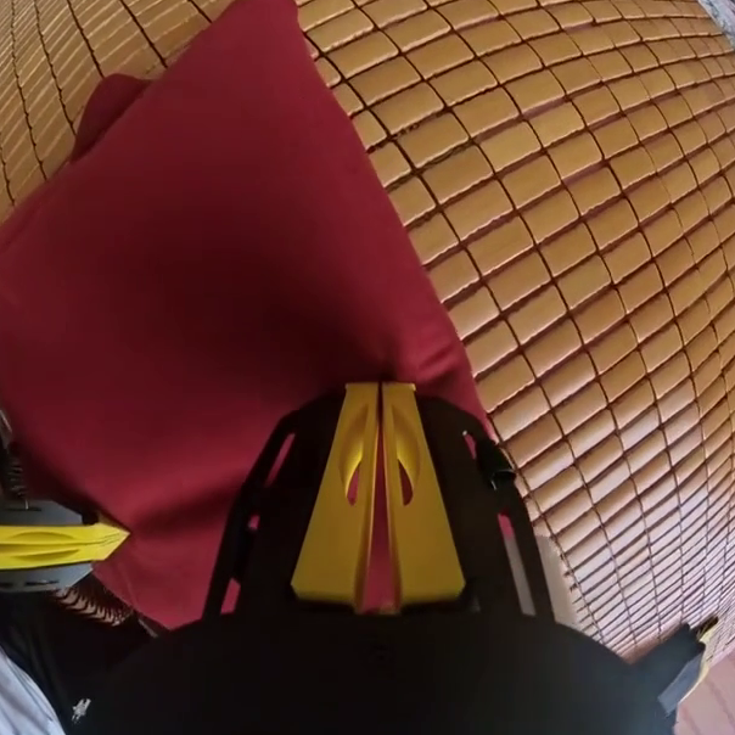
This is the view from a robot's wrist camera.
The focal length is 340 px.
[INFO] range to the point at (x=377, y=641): 0.043 m
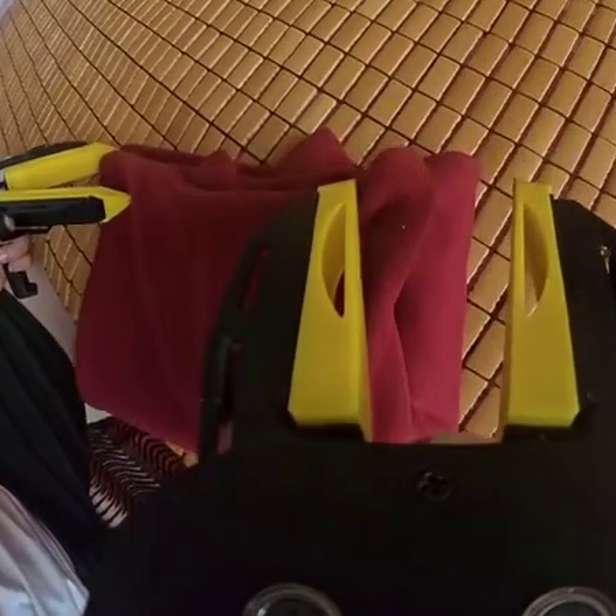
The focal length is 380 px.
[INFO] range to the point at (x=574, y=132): 0.203 m
